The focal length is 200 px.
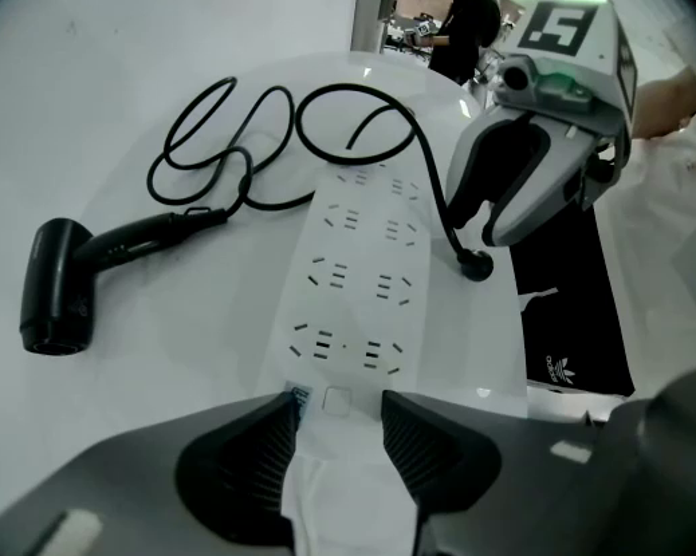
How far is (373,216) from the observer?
0.420 ft

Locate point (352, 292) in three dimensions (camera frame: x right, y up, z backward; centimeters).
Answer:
(0.2, -0.8, -11.5)

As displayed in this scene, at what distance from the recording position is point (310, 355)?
10.4 centimetres

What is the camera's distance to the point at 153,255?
5.39 inches

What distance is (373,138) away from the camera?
22.0 cm

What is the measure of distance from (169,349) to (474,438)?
189 mm

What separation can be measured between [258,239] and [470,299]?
0.612 ft

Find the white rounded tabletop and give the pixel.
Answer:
[110,111]

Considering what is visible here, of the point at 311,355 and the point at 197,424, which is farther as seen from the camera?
the point at 311,355

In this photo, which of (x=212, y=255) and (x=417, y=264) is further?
(x=212, y=255)

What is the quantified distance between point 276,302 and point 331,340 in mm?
58

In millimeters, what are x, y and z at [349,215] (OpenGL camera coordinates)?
(1, 40, -126)

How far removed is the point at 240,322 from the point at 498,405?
22.5 centimetres

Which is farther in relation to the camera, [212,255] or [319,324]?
[212,255]

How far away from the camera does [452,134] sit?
254 mm

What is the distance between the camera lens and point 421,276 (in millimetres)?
123

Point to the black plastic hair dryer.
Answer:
[61, 303]

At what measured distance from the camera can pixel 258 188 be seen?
172mm

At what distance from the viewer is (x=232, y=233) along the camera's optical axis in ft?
0.507

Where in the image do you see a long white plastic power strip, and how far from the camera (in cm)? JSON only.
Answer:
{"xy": [358, 253], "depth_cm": 12.1}
